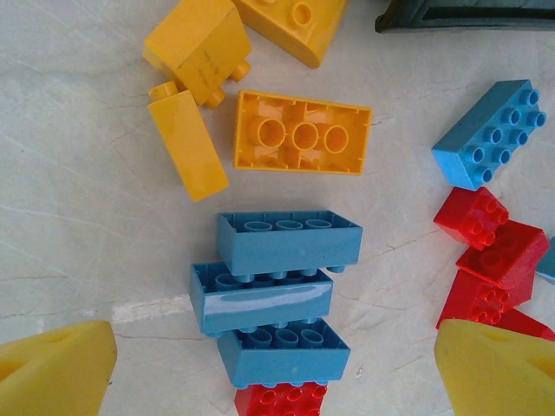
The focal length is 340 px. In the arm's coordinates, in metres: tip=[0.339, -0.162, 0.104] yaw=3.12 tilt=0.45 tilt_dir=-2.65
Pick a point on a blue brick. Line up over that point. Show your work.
Blue brick: pixel (491, 132)
Going straight down, the gripper lands at: (216, 256)
Gap right in the image: about 0.156 m
Gap up in the image: about 0.053 m
Image right, in the arm's axes = (cos(yaw), sin(yaw)) = (cos(3.12), sin(3.12)) = (-1.000, 0.022)
Image up, in the arm's axes = (-sin(yaw), cos(yaw)) = (-0.022, -1.000)
Move = gap right * image right + gap up * image up = 0.156 * (-1.000, 0.022) + 0.053 * (-0.022, -1.000) = (-0.157, -0.050) m
Target = tip + move = (0.339, -0.162) + (-0.157, -0.050) = (0.182, -0.212) m
Length of the move = sqrt((-0.157)^2 + (-0.050)^2) = 0.165 m
Lined up to begin with (within 0.02 m)? 0.165 >= 0.02, so no
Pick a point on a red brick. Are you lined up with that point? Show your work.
Red brick: pixel (283, 400)
Going straight down, the gripper lands at: (216, 256)
Gap right in the image: about 0.033 m
Gap up in the image: about -0.090 m
Image right, in the arm's axes = (cos(yaw), sin(yaw)) = (cos(3.12), sin(3.12)) = (-1.000, 0.022)
Image up, in the arm's axes = (-sin(yaw), cos(yaw)) = (-0.022, -1.000)
Move = gap right * image right + gap up * image up = 0.033 * (-1.000, 0.022) + (-0.090) * (-0.022, -1.000) = (-0.031, 0.091) m
Target = tip + move = (0.339, -0.162) + (-0.031, 0.091) = (0.308, -0.071) m
Length of the move = sqrt((-0.031)^2 + 0.091^2) = 0.096 m
Lined up (within 0.02 m)? 0.096 >= 0.02, so no
